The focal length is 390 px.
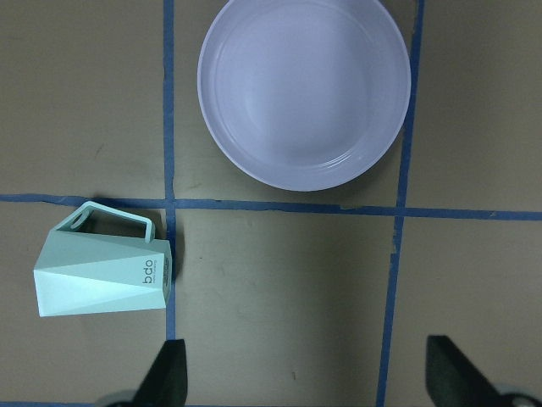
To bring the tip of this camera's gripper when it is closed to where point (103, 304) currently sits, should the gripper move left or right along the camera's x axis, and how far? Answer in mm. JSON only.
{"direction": "left", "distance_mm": 166}

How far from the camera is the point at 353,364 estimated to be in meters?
0.453

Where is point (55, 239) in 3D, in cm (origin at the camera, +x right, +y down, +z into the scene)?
(-19.9, 3.1, 35.9)

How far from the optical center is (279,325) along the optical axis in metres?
0.440

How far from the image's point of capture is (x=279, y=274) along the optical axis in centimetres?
42.9

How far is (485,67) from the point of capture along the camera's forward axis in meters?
0.398

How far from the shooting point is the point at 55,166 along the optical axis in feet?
1.300

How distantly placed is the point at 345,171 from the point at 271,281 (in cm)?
14.4

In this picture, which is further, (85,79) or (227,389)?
(227,389)

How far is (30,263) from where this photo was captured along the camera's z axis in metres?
0.413

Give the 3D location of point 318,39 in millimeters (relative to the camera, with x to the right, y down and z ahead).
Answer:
(43, -161, 382)

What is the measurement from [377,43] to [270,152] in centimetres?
14.6

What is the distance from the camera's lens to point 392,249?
1.411ft

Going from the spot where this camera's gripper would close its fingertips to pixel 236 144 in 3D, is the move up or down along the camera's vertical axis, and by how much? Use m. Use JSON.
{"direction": "up", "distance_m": 0.117}

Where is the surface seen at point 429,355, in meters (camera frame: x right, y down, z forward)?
(0.057, 0.054, 0.142)

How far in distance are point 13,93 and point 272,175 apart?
265 mm

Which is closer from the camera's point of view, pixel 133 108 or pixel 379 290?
pixel 133 108

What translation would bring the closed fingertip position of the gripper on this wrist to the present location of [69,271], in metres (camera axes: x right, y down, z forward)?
(-0.189, 0.001, 0.181)

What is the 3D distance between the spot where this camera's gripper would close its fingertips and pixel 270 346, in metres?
0.302

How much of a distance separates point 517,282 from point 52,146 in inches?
20.50

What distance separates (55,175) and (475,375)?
0.406 metres

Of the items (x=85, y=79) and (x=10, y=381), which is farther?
(x=10, y=381)

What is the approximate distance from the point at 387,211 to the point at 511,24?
224 mm

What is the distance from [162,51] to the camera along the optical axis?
0.381 m

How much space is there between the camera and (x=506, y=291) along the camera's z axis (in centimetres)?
44.6
